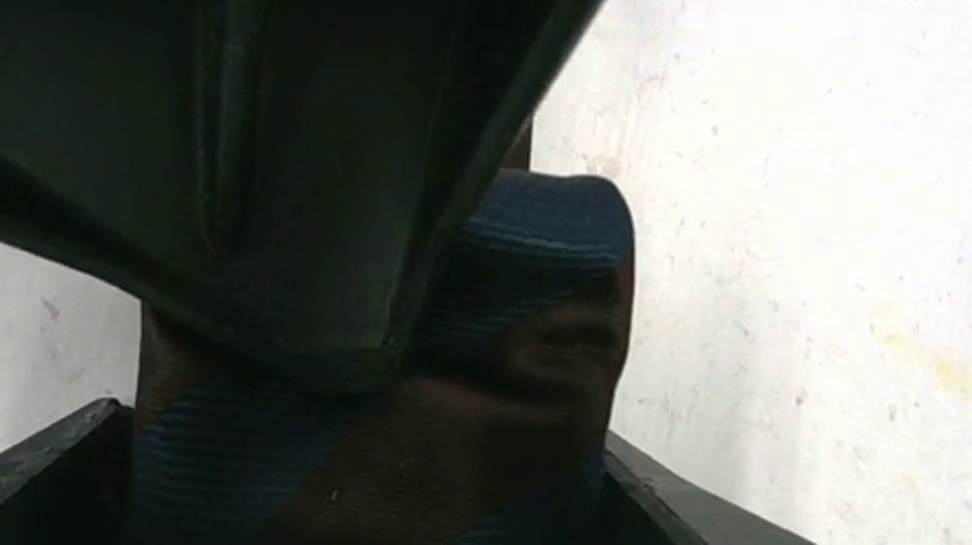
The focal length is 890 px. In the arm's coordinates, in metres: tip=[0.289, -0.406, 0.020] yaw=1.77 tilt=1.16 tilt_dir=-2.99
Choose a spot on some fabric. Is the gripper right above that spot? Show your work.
Fabric: at (351, 527)
Where the gripper would land: (337, 425)
Gap right in the picture ≈ -0.001 m
Gap up in the picture ≈ -0.019 m
Picture right, in the arm's axes = (cos(yaw), sin(yaw)) = (cos(1.77), sin(1.77)) = (-0.198, 0.980)
Picture up, in the arm's axes = (-sin(yaw), cos(yaw)) = (-0.980, -0.198)
Move = gap right × picture right + gap up × picture up = -0.001 × (-0.198, 0.980) + (-0.019) × (-0.980, -0.198) = (0.019, 0.003) m
Goal = tip + move = (0.289, -0.406) + (0.019, 0.003) = (0.308, -0.403) m
Distance to move = √(0.019² + 0.003²) = 0.019 m
Lined up (within 0.02 m)? 0.019 < 0.02, so yes
